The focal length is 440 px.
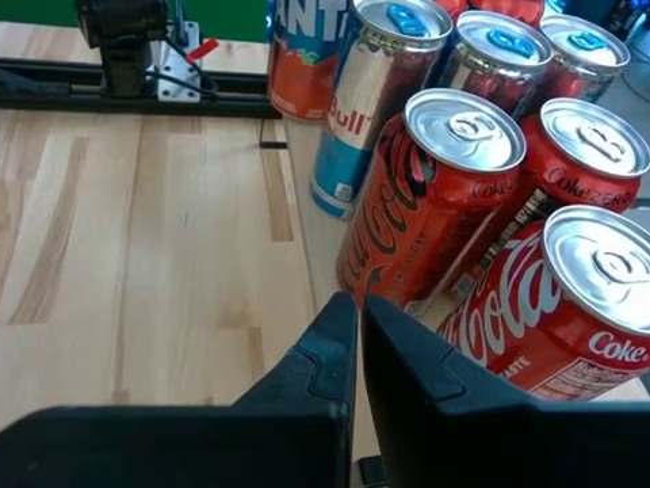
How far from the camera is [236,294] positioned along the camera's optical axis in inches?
16.51

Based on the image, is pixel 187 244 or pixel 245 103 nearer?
pixel 187 244

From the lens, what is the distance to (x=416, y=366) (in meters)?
0.068

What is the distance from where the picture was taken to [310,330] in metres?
0.082

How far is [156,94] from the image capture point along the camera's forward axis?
537 millimetres

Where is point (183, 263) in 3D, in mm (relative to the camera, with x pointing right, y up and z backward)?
(-138, -19, -429)

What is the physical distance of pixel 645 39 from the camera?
10.186 ft

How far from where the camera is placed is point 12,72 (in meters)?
0.524

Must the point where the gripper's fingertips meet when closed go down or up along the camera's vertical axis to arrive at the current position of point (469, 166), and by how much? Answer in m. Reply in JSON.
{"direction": "up", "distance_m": 0.048}

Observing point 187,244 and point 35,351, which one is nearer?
point 35,351

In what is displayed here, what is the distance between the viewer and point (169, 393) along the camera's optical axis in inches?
13.98

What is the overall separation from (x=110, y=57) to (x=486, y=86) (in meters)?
0.440

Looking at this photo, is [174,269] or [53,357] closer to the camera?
[53,357]

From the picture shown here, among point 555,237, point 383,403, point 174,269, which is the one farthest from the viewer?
point 174,269

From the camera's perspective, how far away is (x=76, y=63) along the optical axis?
55.3 centimetres

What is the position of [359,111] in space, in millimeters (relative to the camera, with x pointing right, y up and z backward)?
(19, 71, -236)

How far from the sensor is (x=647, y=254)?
16.1 centimetres

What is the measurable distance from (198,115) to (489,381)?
1.839 feet

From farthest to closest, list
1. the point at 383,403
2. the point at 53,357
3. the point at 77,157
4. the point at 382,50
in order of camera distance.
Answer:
the point at 77,157 → the point at 53,357 → the point at 382,50 → the point at 383,403

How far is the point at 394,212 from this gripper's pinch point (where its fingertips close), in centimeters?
9.3

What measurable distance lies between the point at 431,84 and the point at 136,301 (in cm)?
31.1

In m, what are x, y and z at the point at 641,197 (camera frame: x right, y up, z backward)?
(1.498, 0.221, -2.055)

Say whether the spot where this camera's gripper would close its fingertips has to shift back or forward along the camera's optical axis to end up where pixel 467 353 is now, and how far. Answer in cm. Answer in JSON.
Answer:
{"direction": "forward", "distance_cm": 7.7}

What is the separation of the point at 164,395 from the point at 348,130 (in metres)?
0.256

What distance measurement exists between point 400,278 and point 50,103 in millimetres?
498

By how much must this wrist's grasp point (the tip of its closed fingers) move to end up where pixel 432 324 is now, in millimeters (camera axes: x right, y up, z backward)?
(54, -31, -155)
